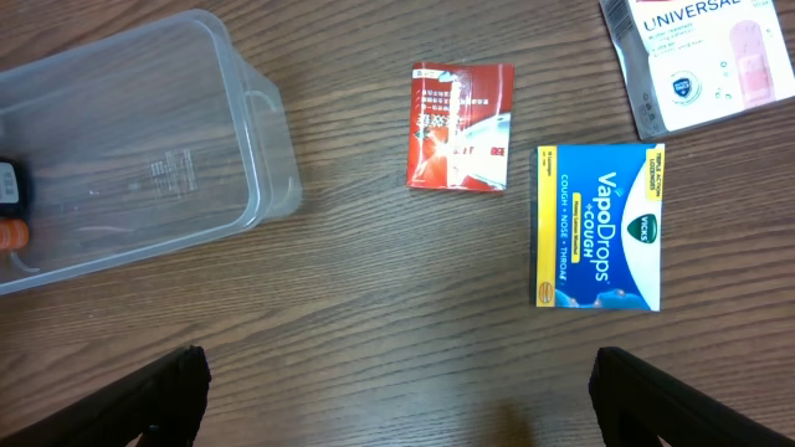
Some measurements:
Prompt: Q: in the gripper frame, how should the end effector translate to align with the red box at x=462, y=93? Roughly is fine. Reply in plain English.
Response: Move 5 cm to the right and 4 cm up to align with the red box at x=462, y=93.

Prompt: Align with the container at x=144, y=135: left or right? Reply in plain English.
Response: It's left for the container at x=144, y=135.

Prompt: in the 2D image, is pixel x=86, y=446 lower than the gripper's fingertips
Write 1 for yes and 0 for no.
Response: 1.

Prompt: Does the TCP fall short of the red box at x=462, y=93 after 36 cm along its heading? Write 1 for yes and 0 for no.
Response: 0

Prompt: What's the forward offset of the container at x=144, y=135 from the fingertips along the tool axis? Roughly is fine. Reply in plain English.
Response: 28 cm ahead.

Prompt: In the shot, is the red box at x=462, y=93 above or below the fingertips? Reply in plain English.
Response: In the shot, the red box at x=462, y=93 is above the fingertips.

